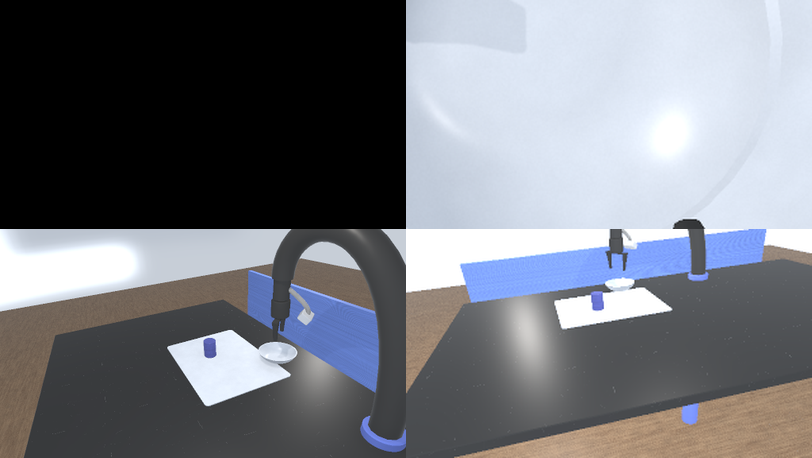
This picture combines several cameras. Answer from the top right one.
The camera is separated from the bowl at [531, 66] by 17.8 cm.
From the look of it, the point at [597, 159] is 19.2 cm from the camera.
Ranking the point at [708, 106] and the point at [781, 224] by depth, the farther comes out as the point at [781, 224].
The distance from the camera to the point at [683, 23] is 16.9 cm.
